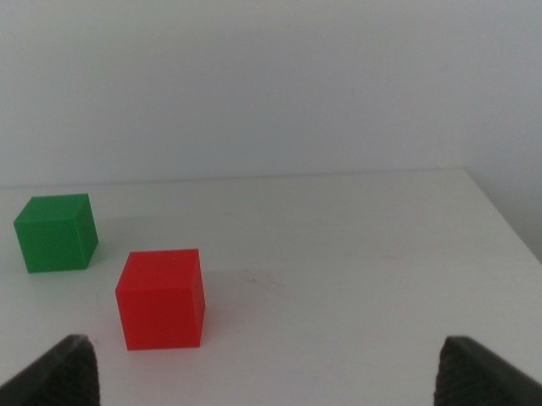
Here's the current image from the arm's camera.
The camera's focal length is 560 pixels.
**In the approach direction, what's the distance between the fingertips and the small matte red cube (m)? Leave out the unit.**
0.229

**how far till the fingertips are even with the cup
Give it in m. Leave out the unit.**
cup not found

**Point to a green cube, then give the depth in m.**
(57, 232), 0.474 metres

